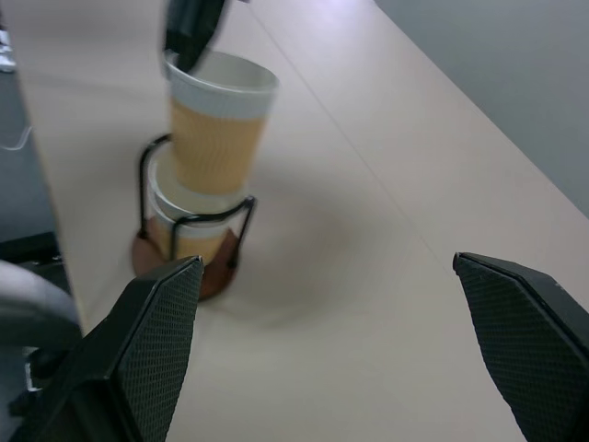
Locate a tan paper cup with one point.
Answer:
(216,129)

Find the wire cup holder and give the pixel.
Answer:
(217,276)

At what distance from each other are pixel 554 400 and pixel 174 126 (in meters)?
0.227

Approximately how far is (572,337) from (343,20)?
882 mm

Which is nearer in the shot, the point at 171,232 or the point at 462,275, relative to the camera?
the point at 462,275

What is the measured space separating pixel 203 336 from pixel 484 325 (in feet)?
0.918

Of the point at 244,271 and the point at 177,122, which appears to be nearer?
the point at 177,122

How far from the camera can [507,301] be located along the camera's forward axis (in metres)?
0.079

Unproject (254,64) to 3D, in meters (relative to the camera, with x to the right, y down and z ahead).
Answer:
(-0.023, -0.102, 0.234)

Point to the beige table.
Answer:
[368,230]

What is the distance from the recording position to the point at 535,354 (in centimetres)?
7.0

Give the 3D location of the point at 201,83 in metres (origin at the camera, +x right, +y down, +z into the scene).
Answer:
(-0.048, -0.076, 0.197)

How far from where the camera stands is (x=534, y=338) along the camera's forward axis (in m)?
0.071

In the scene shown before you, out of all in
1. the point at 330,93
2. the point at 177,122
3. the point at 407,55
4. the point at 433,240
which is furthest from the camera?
the point at 407,55

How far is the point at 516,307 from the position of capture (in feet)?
0.250

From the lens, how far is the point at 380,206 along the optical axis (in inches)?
19.69

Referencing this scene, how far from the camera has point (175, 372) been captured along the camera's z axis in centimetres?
8.0

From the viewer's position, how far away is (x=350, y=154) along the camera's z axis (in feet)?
1.779

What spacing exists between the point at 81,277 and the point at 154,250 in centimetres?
6.6

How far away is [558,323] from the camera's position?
6.6 cm
